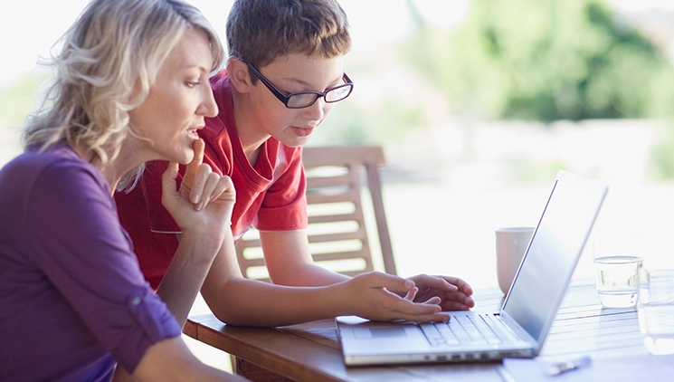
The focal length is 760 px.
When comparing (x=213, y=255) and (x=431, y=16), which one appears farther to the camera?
(x=431, y=16)

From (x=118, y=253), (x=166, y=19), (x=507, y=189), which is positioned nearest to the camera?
(x=118, y=253)

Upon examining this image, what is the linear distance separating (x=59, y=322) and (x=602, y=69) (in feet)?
40.7

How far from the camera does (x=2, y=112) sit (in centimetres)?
930

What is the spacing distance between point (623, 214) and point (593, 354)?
6384 millimetres

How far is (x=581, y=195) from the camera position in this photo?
1204 mm

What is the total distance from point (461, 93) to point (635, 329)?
1168 centimetres

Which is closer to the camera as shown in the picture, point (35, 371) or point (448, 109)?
point (35, 371)

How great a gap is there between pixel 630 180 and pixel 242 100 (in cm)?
973

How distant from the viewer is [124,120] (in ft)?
3.87

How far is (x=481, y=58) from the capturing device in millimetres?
12430

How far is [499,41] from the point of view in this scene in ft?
40.5

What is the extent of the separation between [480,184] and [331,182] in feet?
30.8

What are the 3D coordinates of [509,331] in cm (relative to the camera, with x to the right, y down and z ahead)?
(28, 23, 123)

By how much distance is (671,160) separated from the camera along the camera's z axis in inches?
412

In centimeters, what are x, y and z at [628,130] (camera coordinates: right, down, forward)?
(429, -89, 1114)

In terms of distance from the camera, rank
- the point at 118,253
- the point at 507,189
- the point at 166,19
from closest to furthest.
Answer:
the point at 118,253 → the point at 166,19 → the point at 507,189

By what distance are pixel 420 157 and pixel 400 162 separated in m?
0.53

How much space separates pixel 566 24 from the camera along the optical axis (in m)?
11.9

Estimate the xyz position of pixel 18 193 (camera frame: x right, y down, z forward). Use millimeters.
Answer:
(-443, 3, 1051)

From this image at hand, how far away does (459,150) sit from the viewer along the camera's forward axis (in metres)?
12.5

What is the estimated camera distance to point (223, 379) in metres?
1.01

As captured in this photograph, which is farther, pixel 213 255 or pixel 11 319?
pixel 213 255
